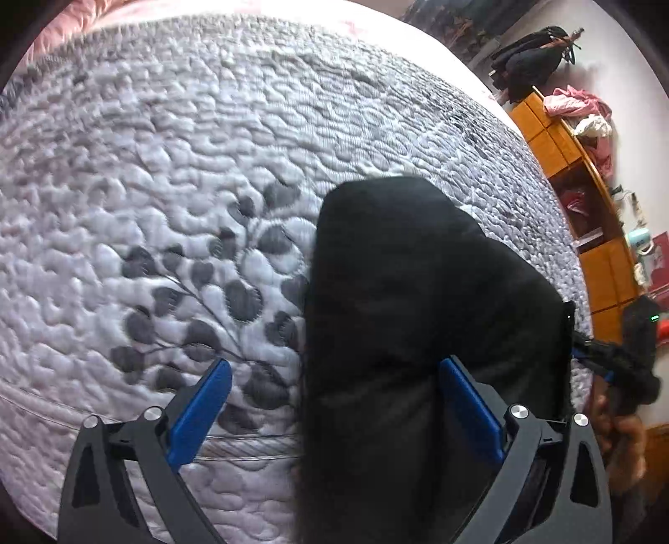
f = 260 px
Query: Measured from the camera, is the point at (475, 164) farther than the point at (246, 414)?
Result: Yes
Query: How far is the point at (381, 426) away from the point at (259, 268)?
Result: 10.9 cm
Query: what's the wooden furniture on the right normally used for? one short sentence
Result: It's normally used for storing clothes and other household items.
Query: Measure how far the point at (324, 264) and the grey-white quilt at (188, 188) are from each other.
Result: 10.2 cm
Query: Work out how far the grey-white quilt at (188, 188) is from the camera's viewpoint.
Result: 13.9 cm
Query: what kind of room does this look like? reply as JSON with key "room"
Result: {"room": "bedroom"}
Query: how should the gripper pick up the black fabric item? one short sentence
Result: Pinch a fold or edge of the fabric between the jaws and lift slowly so it doesn't snag or drag the cover beneath.
